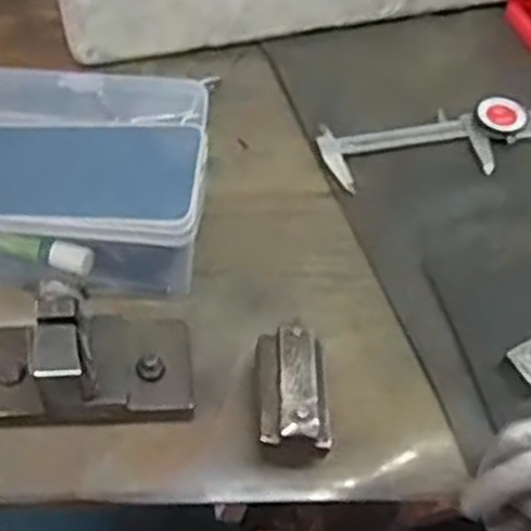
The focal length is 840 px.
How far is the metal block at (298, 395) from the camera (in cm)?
48.7
